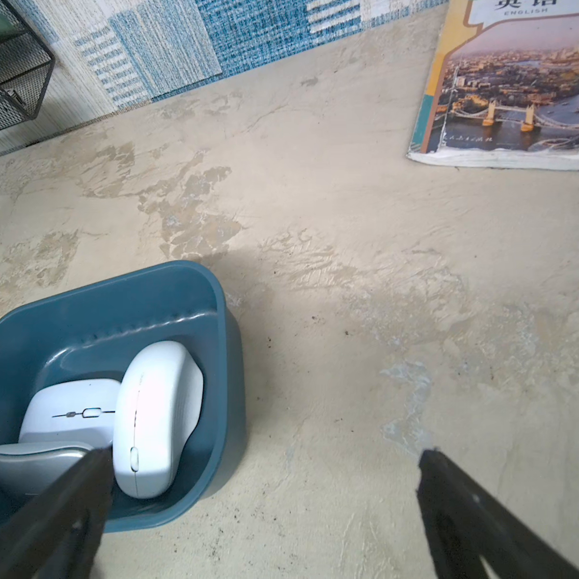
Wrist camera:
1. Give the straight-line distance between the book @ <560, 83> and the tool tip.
About 383 millimeters.
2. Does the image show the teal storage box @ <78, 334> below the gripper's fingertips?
No.
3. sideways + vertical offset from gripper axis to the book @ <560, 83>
254 millimeters right, 109 millimeters up.
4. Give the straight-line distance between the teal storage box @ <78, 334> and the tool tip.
About 303 millimeters.
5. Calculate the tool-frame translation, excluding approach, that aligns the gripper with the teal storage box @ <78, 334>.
191 millimeters left, 101 millimeters down.
